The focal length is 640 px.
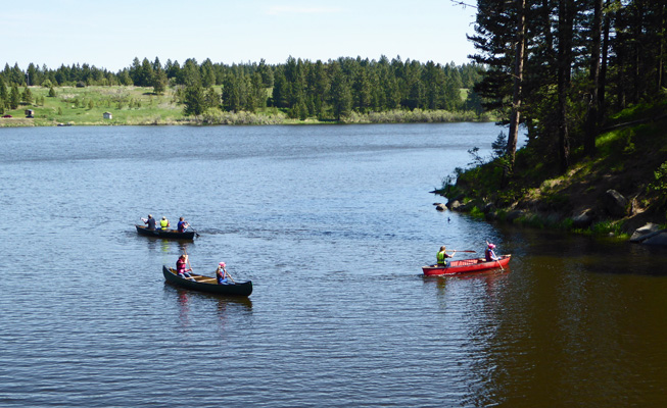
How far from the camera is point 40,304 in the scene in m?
35.4

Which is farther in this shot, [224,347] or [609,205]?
[609,205]

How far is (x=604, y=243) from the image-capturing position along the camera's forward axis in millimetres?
46719

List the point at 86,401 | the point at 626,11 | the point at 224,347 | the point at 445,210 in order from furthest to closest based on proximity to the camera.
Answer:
the point at 445,210 → the point at 626,11 → the point at 224,347 → the point at 86,401

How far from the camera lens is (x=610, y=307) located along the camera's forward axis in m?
33.3

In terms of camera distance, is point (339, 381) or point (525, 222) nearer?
point (339, 381)

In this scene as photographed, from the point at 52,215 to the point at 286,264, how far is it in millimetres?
33017

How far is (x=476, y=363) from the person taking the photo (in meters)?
26.9

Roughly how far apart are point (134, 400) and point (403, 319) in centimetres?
1396

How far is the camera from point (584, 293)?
3578cm

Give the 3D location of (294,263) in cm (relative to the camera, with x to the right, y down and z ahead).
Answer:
(-265, 409, 4409)

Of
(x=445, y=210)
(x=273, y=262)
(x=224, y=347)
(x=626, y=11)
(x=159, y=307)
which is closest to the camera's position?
(x=224, y=347)

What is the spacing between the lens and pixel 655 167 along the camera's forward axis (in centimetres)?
4888

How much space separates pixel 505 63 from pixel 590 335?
3921 centimetres

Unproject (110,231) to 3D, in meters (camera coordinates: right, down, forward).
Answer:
(-19.64, 2.39, 56.88)

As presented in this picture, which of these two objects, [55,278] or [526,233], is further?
[526,233]

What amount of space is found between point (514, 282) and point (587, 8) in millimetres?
25687

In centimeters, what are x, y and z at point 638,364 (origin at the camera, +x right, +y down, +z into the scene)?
(1244, 655, 2625)

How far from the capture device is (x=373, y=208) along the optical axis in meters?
66.4

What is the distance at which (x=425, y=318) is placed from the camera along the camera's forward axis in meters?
32.5

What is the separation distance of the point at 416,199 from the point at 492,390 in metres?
48.2

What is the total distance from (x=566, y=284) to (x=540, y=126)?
2173 centimetres

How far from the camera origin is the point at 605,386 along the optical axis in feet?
79.9
